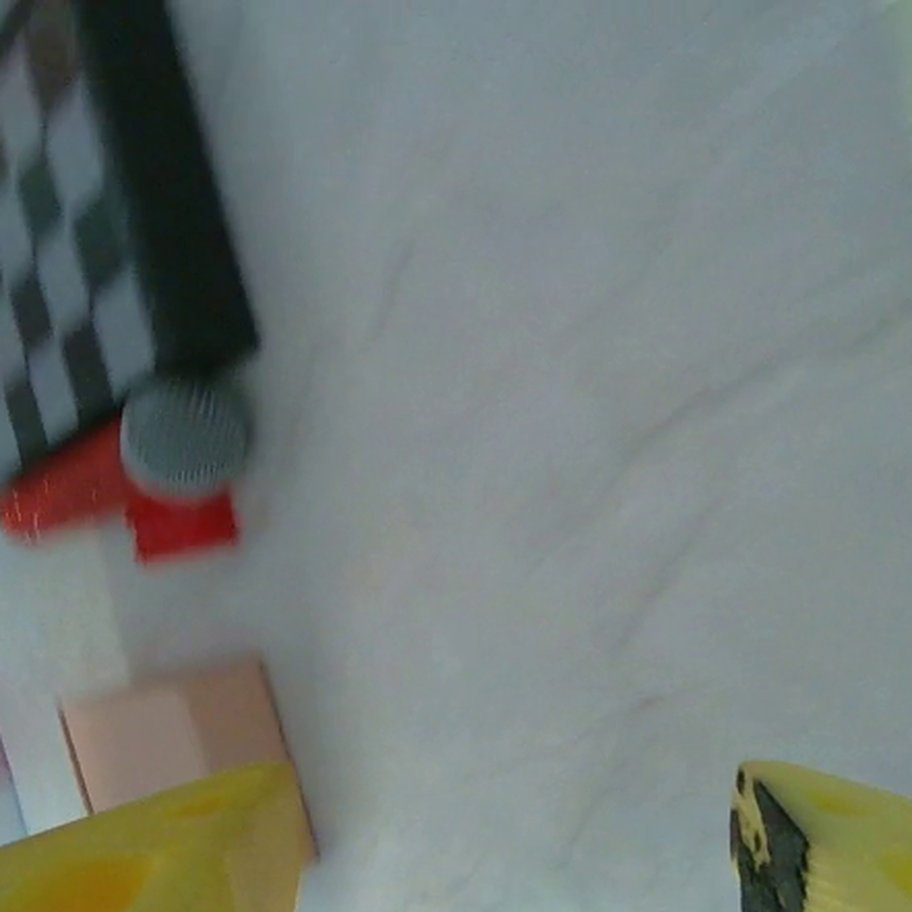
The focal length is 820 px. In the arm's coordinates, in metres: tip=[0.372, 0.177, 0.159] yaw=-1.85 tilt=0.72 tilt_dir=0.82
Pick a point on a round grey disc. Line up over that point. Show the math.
Round grey disc: at (187, 431)
Where the gripper would land: (867, 560)
Offset right in the image ≈ -0.257 m
Offset up in the image ≈ 0.027 m
Image right, in the arm's axes = (cos(yaw), sin(yaw)) = (cos(-1.85), sin(-1.85)) = (-0.276, -0.961)
Image up, in the arm's axes = (-sin(yaw), cos(yaw)) = (0.961, -0.276)
Move = offset right × image right + offset up × image up = -0.257 × (-0.276, -0.961) + 0.027 × (0.961, -0.276) = (0.097, 0.240) m
New position = tip + move = (0.372, 0.177) + (0.097, 0.240) = (0.469, 0.417) m
Length of the move = √(0.097² + 0.240²) = 0.259 m
Already lined up (within 0.02 m)? 0.259 ≥ 0.02, so no
